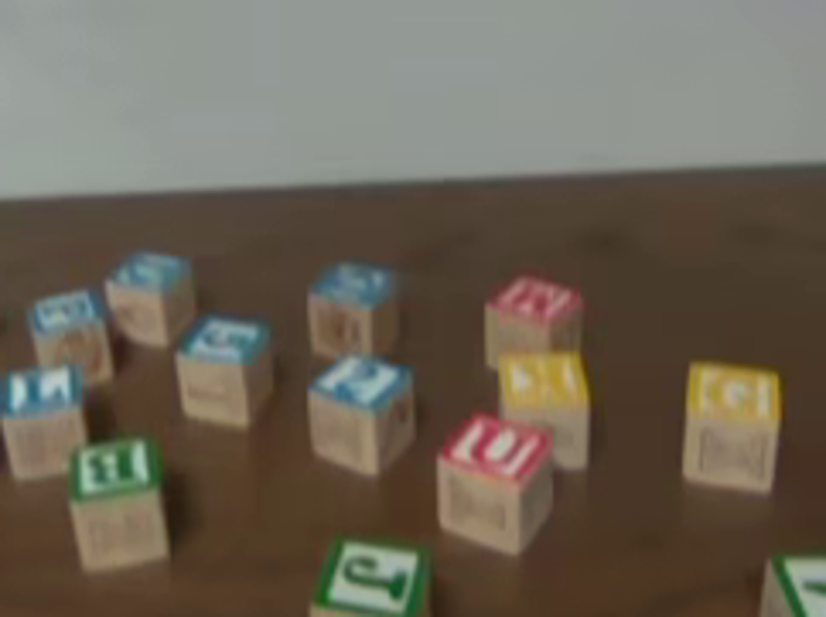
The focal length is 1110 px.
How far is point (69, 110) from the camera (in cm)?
64.7
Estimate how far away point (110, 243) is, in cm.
60.6
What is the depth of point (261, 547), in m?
0.383
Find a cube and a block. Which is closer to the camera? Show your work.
Cube: at (732, 434), depth ≈ 38.1 cm
Block: at (373, 584), depth ≈ 32.3 cm
Depths: 32.3 < 38.1
Closer to the camera: block
